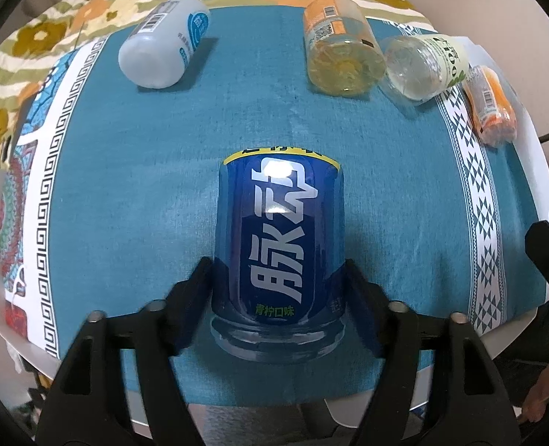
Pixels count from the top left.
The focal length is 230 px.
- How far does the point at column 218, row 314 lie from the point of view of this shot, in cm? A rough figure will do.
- 9 cm.
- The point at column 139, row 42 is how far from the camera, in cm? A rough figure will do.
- 10 cm.
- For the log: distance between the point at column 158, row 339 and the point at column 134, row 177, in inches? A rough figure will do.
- 5 in.
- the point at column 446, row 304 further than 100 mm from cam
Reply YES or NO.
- YES.
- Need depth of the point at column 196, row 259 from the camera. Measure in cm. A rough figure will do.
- 14 cm.
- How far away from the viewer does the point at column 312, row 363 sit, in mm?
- 133 mm.
